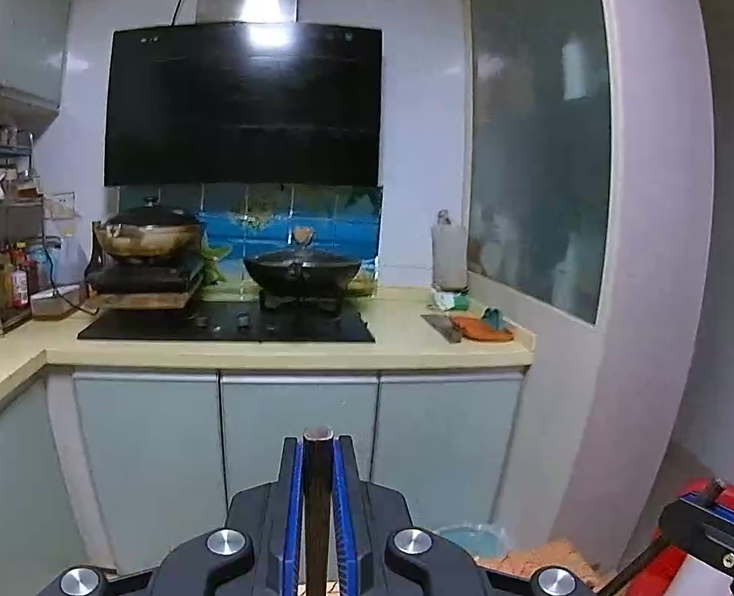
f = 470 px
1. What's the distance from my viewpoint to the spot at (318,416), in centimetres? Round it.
Approximately 105 centimetres.
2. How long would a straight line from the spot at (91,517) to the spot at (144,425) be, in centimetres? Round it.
Approximately 37 centimetres.
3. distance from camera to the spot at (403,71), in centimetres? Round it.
Approximately 146 centimetres.
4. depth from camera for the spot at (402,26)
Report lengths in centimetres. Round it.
Approximately 142 centimetres.
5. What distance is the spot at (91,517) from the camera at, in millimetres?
Approximately 1002 millimetres.
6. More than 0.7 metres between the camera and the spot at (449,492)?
Yes.
